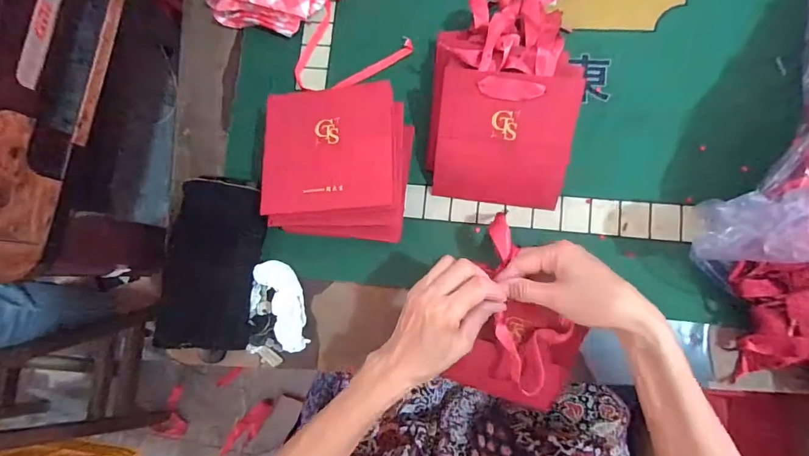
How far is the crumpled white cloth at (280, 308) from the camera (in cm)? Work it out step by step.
Edge pixels: (270, 260), (284, 351)
Actual size ≈ 10.8 cm
Apparent size = sqrt((284 - 270)^2 + (351 - 260)^2) = 92 px
Focal length ≈ 390 px
Depth = focal length * actual size / apparent size = 390 * 10.8 / 92 = 45.8 cm
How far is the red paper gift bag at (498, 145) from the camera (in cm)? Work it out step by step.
Edge pixels: (435, 136), (574, 136)
Actual size ≈ 14.9 cm
Apparent size = 574 - 435 = 139 px
Depth = focal length * actual size / apparent size = 390 * 14.9 / 139 = 41.8 cm
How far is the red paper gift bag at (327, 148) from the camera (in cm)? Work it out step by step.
Edge pixels: (327, 89), (327, 211)
Actual size ≈ 13.0 cm
Apparent size = 211 - 89 = 122 px
Depth = focal length * actual size / apparent size = 390 * 13.0 / 122 = 41.6 cm
